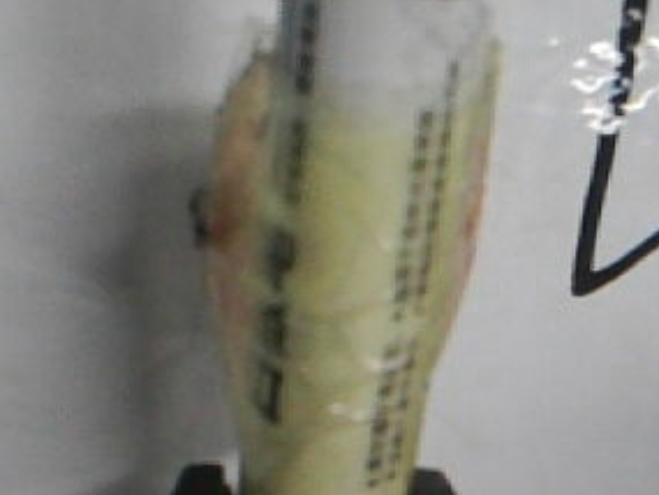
- What distance separates the surface at <643, 327> from the camera?
- 15.1 cm
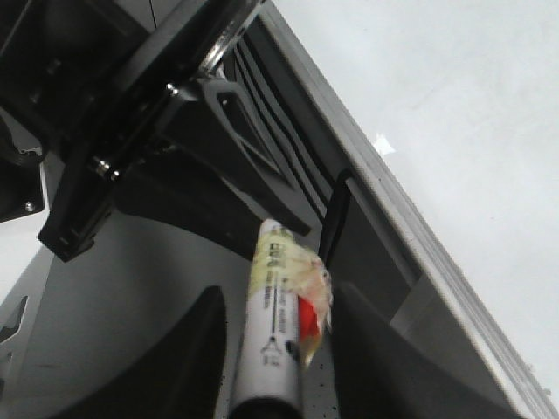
- What distance separates the surface at <175, 106> from the camera?
- 16.0 cm
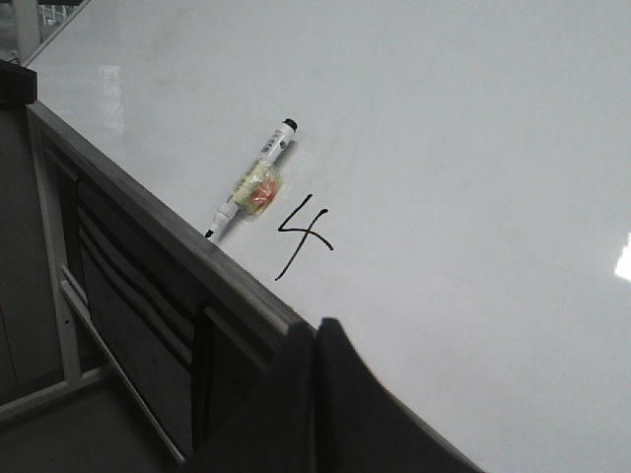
- What distance separates the surface at <315, 101> from the camera?
- 47.1 cm
